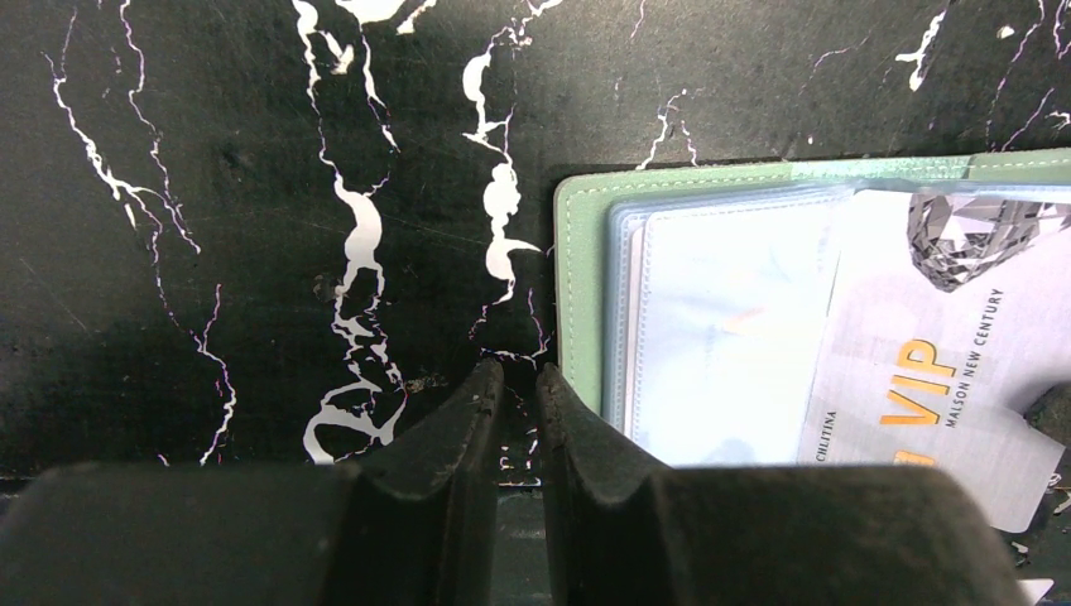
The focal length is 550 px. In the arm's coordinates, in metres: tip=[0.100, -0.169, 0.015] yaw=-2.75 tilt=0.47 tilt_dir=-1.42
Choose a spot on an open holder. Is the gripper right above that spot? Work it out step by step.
Open holder: pixel (575, 253)
Where the gripper would land: (516, 371)
Offset right in the picture ≈ 0.015 m
Offset up in the picture ≈ 0.035 m
Picture right, in the arm's axes = (cos(yaw), sin(yaw)) = (cos(-2.75), sin(-2.75)) = (-0.924, -0.382)
Picture up, in the arm's axes = (-sin(yaw), cos(yaw)) = (0.382, -0.924)
Move = offset right · picture right + offset up · picture up = 0.015 · (-0.924, -0.382) + 0.035 · (0.382, -0.924) = (0.000, -0.038) m
Goal = tip + move = (0.100, -0.169) + (0.000, -0.038) = (0.100, -0.207) m
Length of the move = √(0.000² + (-0.038)²) = 0.038 m
Lined up (within 0.02 m)? 0.038 ≥ 0.02, so no
